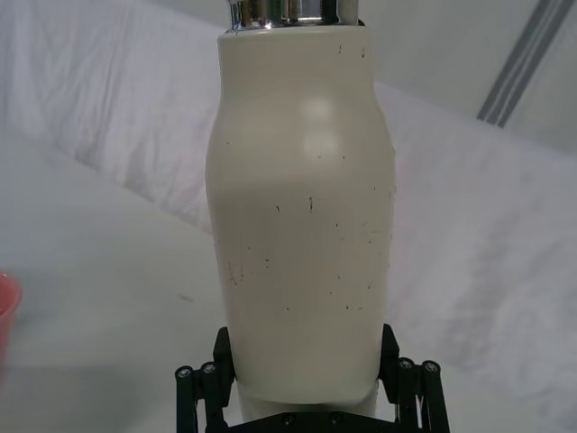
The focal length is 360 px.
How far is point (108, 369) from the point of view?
296 millimetres

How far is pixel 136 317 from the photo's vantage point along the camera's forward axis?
14.22 inches

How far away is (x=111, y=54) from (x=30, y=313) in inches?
20.63

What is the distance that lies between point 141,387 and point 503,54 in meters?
0.733

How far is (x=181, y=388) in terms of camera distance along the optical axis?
13.9 centimetres

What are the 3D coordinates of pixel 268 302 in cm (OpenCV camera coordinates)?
(-0.8, 2.8, 12.2)

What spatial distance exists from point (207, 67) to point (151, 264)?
34.6cm

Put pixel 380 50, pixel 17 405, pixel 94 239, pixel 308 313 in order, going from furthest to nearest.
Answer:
pixel 380 50
pixel 94 239
pixel 17 405
pixel 308 313

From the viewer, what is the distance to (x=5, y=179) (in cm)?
51.4

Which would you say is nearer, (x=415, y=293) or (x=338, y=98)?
(x=338, y=98)

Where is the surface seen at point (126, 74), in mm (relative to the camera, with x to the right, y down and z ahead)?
(-304, -273, 650)

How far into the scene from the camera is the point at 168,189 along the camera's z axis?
66.8 centimetres

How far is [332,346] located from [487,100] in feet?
2.206

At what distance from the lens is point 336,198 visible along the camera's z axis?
0.343 ft

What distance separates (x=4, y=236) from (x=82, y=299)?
138 mm

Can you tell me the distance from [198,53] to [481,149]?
468 millimetres

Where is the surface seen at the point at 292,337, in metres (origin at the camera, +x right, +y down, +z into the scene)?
(0.000, 0.041, 0.126)

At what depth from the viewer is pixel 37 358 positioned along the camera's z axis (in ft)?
0.925

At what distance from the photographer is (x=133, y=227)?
0.522 m

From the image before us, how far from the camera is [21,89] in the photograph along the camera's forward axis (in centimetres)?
74.6

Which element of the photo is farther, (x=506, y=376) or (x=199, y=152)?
(x=199, y=152)

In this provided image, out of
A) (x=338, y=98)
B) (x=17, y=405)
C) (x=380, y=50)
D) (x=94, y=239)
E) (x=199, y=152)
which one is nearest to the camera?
(x=338, y=98)

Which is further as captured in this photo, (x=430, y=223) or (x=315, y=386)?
(x=430, y=223)
